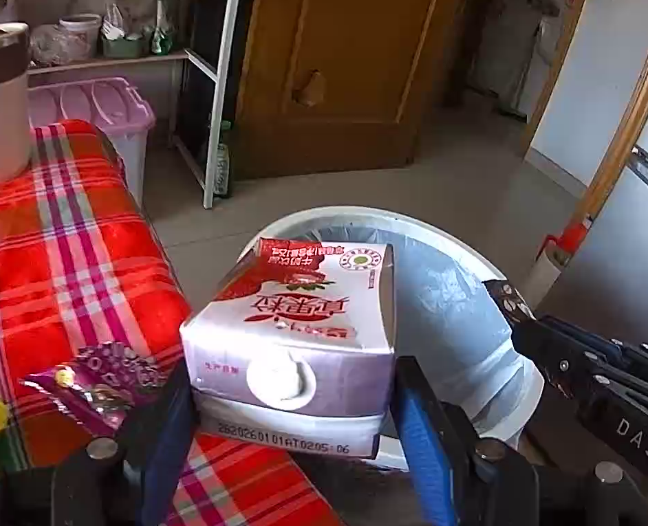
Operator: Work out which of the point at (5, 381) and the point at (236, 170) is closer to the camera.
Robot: the point at (5, 381)
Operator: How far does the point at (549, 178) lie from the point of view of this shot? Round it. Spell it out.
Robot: two hundred twenty-nine centimetres
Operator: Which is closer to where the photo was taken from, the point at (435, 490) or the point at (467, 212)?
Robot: the point at (435, 490)
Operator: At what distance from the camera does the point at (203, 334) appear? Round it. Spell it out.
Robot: nine centimetres
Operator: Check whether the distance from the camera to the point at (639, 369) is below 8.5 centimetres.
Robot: no
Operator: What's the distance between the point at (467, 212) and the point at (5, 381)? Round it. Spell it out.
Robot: one hundred sixty-two centimetres
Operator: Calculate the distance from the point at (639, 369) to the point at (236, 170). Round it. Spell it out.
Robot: one hundred twenty-eight centimetres
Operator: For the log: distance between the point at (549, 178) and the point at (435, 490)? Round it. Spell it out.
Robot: two hundred sixty-six centimetres
